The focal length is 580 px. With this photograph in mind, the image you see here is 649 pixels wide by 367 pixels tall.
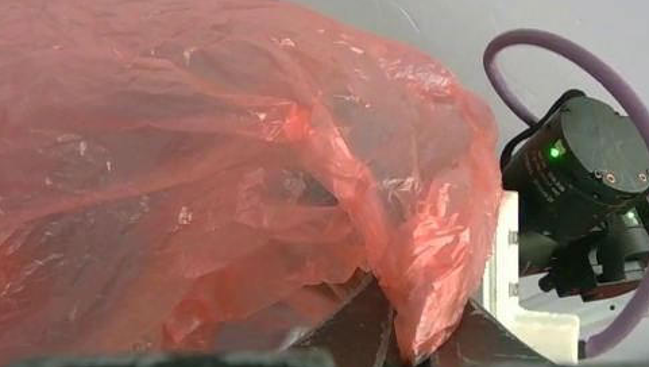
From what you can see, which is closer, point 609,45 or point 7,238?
point 7,238

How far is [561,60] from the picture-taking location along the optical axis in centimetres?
77.0

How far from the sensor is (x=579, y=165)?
0.822 ft

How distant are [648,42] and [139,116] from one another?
0.719 m

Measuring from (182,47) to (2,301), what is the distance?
0.284ft

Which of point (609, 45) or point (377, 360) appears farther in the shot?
point (609, 45)

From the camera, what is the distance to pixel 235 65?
6.99 inches

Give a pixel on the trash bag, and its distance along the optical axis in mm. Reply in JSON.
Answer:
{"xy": [107, 157], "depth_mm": 177}

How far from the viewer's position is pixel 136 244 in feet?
0.566

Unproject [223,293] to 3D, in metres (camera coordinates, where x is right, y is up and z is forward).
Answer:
(-0.027, -0.030, 0.167)

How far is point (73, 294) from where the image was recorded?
6.83 inches

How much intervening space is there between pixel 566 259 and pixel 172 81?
0.818 ft

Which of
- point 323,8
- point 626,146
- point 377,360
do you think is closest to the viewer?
point 377,360

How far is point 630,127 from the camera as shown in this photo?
10.77 inches

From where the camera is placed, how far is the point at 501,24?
2.651 ft

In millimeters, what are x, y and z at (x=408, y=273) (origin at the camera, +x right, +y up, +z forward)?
(14, -15, 98)

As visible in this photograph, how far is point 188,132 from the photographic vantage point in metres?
0.173

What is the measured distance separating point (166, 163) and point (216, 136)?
0.053 feet
